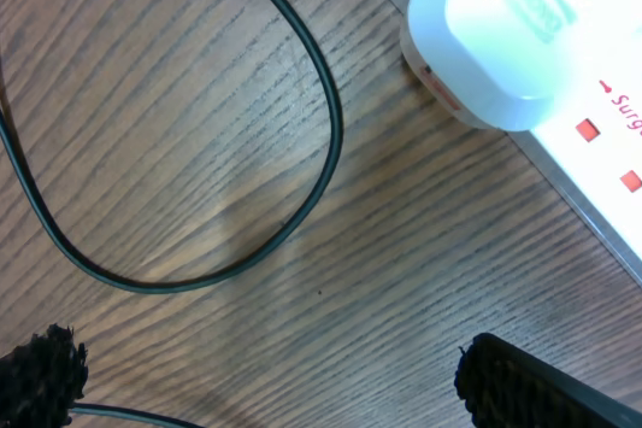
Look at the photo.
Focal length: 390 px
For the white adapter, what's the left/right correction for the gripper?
Just about 6.4 centimeters right.
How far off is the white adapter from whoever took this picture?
Roughly 9.4 centimeters.
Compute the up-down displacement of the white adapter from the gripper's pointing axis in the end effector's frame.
Move 6.4 centimeters up.
